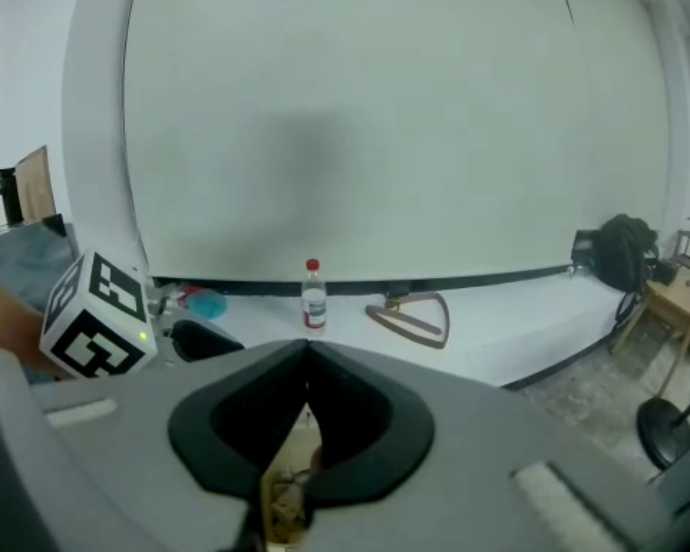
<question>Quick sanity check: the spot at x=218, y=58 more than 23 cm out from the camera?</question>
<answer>Yes.</answer>
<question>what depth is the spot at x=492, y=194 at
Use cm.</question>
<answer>58.6</answer>
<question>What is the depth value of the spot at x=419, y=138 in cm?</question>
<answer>48.8</answer>
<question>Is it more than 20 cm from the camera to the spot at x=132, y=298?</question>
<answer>No.</answer>
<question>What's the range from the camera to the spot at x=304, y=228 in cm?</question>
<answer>57.4</answer>
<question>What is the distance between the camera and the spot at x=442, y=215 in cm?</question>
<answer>60.0</answer>
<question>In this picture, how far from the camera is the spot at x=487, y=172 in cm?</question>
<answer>55.2</answer>
